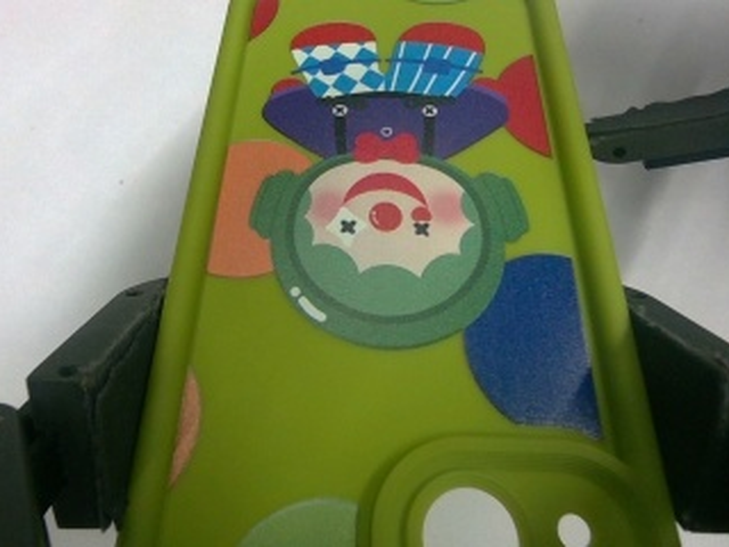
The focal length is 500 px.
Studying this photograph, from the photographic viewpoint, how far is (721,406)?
0.188 feet

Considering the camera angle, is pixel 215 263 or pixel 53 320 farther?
pixel 53 320

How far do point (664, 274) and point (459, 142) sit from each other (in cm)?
13.5

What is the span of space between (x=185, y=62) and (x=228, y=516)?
18.2 cm

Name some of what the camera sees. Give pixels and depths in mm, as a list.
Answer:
- green phone case (386, 297): 73 mm

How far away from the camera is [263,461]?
2.49 inches

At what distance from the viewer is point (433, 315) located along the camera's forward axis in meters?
0.072

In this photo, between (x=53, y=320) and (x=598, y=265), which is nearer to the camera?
(x=598, y=265)

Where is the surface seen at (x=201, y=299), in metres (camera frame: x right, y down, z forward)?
(-0.025, 0.004, 0.073)

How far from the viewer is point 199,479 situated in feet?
0.204

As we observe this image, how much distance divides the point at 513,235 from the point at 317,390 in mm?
38

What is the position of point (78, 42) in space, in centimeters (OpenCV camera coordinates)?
(-11.4, -9.3, 19.0)

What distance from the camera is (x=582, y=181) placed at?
8.2 cm

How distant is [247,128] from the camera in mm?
89

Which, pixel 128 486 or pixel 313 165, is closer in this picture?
pixel 128 486

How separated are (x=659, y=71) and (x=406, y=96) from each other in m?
0.183

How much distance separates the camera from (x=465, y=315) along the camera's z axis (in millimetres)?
73

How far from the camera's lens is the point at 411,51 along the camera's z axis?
9.8 centimetres
